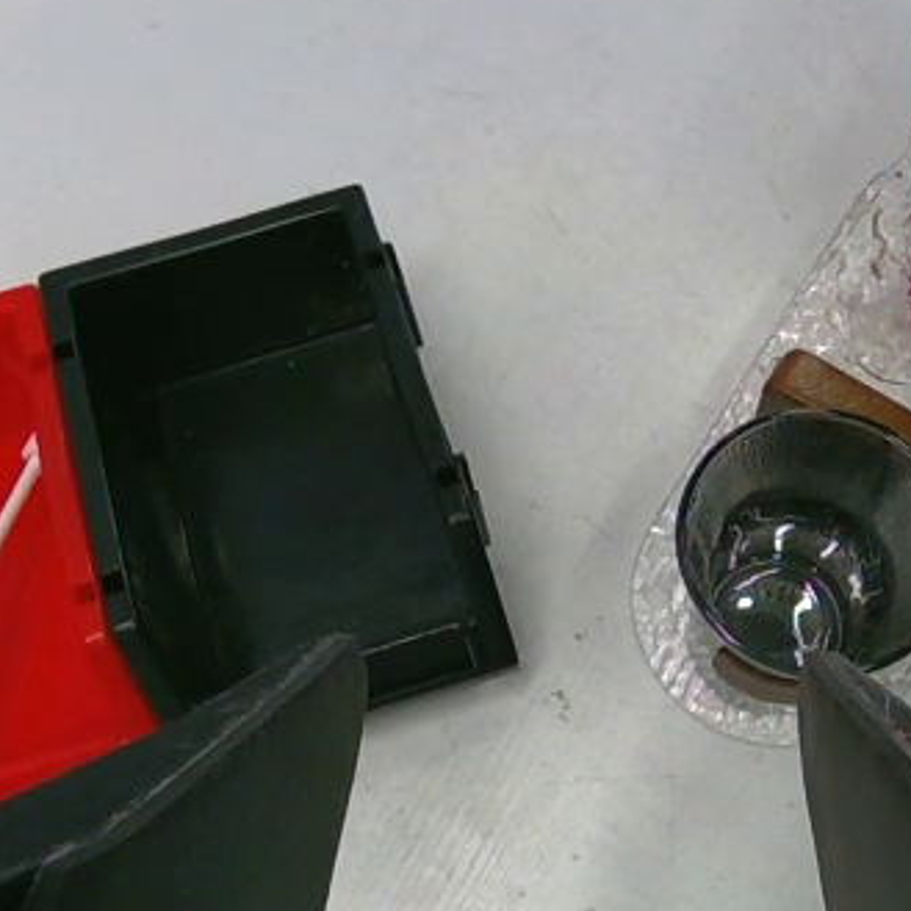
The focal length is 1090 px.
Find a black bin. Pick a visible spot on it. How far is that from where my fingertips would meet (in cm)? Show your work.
Where the fingertips would meet: pixel (575, 672), depth ≈ 14.9 cm
Black bin: pixel (281, 499), depth ≈ 43.9 cm
Forward = object depth - fingertip depth = 43.9 - 14.9 = 29.0 cm
Right of the fingertips ≈ -12.8 cm
Down from the fingertips ≈ -3.6 cm
Total distance = √(forward² + right² + down²) = √(29.0² + (-12.8)² + (-3.6)²) = 31.9 cm
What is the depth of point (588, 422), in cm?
45.1
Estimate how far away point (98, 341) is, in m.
0.40
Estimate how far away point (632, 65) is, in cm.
51.3
